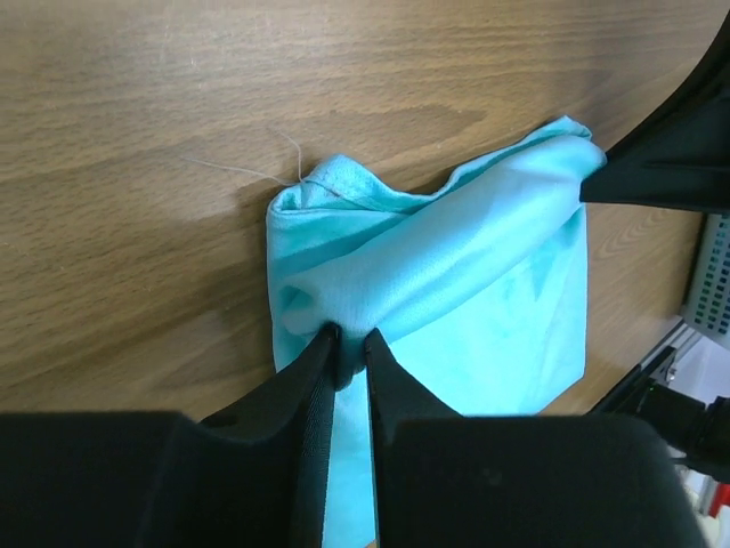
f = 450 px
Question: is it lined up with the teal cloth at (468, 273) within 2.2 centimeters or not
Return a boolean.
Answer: false

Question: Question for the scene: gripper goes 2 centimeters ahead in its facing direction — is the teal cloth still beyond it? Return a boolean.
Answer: true

